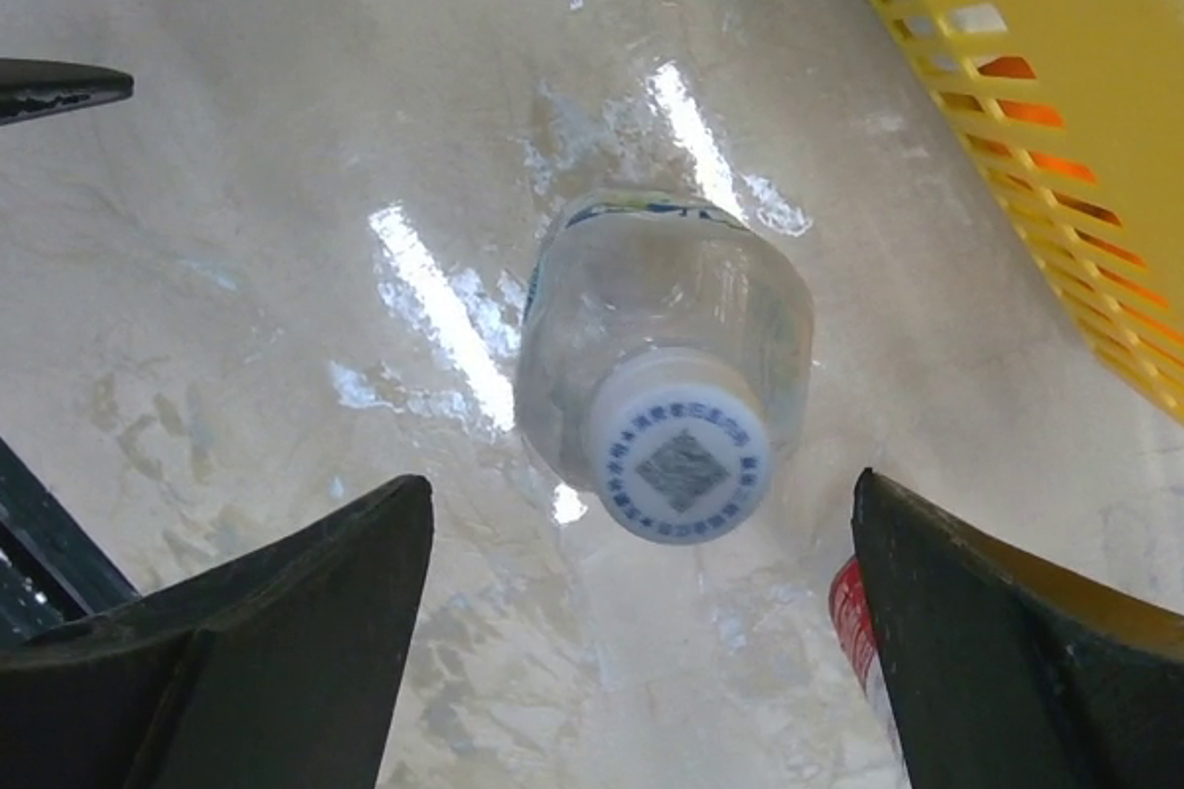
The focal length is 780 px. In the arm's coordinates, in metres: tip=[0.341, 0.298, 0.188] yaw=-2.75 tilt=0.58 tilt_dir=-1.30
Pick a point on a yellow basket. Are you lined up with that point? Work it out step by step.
Yellow basket: at (1086, 38)
Spot straight below the gripper: (609, 307)
Gap right in the image ≈ 0.092 m
Gap up in the image ≈ 0.083 m
Image right, in the arm's axes = (cos(yaw), sin(yaw)) = (cos(-2.75), sin(-2.75)) = (-0.924, -0.382)
Image up, in the arm's axes = (-sin(yaw), cos(yaw)) = (0.382, -0.924)
Move = gap right * image right + gap up * image up = 0.092 * (-0.924, -0.382) + 0.083 * (0.382, -0.924) = (-0.053, -0.112) m
Goal = tip + move = (0.341, 0.298) + (-0.053, -0.112) = (0.288, 0.186) m
Length of the move = sqrt((-0.053)^2 + (-0.112)^2) = 0.124 m
Lined up (within 0.02 m)? 0.124 >= 0.02, so no
